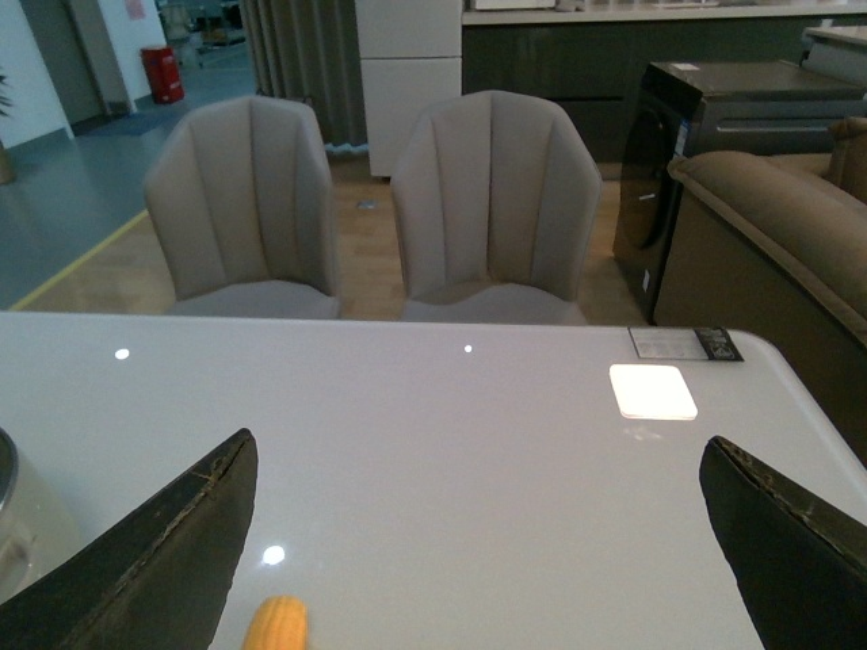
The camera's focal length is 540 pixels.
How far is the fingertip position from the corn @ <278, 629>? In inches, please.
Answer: Roughly 14 inches
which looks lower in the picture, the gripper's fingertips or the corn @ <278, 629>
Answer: The corn @ <278, 629>
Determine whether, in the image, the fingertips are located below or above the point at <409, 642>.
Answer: Above
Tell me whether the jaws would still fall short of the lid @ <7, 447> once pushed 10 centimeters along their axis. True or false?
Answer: True
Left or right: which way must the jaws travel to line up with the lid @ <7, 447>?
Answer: Left
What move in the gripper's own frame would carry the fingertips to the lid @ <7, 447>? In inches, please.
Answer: Left by 13 inches, then down by 8 inches, then forward by 9 inches
